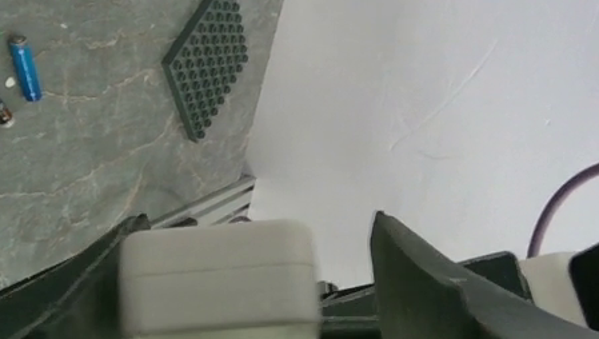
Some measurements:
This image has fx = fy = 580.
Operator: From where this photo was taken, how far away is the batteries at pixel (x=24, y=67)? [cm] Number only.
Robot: 34
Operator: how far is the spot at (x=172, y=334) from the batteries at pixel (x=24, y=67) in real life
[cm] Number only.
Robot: 29
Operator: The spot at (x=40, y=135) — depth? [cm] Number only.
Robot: 38
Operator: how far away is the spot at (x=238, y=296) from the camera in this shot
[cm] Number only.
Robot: 10
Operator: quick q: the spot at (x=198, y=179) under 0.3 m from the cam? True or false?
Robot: false
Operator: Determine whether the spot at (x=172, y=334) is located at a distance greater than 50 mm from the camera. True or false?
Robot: true
